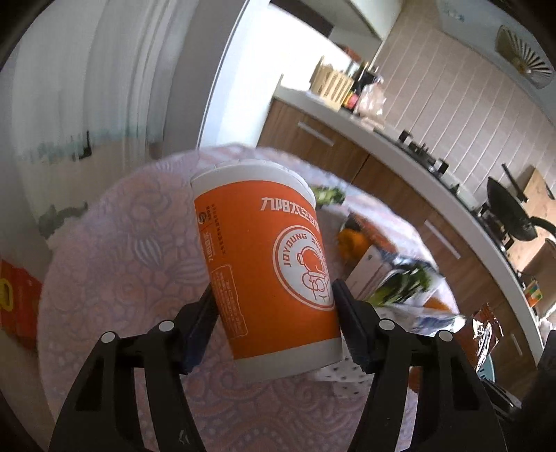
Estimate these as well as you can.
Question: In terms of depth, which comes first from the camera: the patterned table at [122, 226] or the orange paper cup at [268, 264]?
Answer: the orange paper cup

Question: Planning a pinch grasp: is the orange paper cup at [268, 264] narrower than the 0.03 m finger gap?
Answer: no

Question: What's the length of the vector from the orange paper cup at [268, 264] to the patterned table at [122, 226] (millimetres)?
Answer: 154 mm

